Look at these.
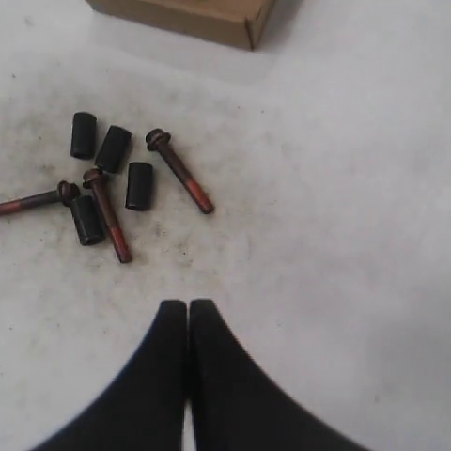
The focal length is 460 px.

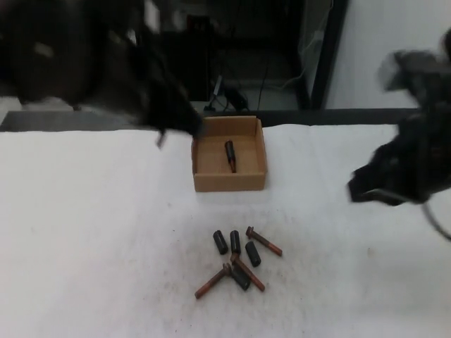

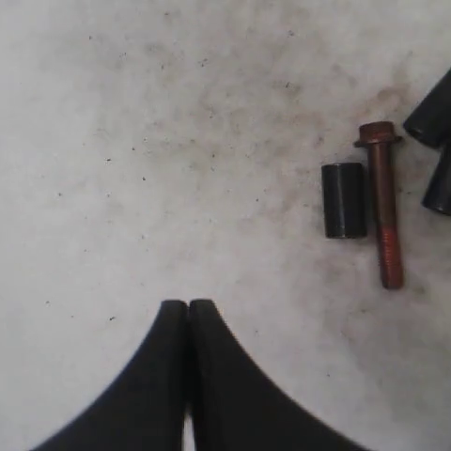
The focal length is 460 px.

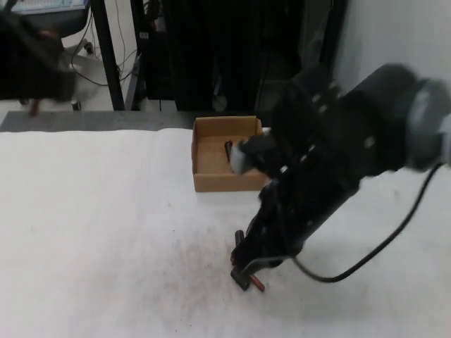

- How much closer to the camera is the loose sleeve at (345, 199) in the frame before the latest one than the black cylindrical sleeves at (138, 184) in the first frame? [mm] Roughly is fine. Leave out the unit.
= 124
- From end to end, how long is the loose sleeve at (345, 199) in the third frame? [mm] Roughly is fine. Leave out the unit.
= 34
